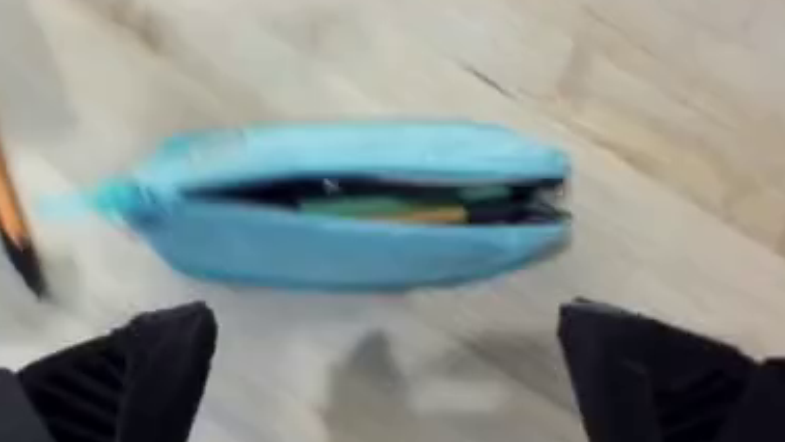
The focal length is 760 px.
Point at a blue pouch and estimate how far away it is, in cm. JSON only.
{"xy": [356, 206], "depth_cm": 38.3}
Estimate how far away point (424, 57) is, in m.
0.441
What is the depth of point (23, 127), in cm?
45.8
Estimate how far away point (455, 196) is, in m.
0.395
